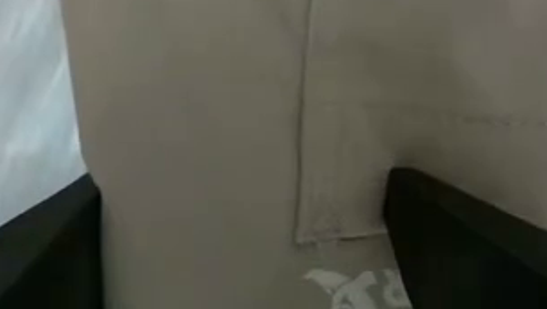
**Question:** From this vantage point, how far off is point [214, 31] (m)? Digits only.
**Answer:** 0.111

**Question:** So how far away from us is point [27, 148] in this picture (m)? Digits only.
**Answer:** 0.125

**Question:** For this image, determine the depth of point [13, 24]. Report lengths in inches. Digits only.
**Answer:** 4.9

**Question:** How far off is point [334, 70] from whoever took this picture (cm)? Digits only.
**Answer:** 11.4

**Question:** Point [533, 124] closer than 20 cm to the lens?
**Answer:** yep

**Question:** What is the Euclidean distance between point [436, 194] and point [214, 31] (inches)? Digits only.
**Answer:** 2.0

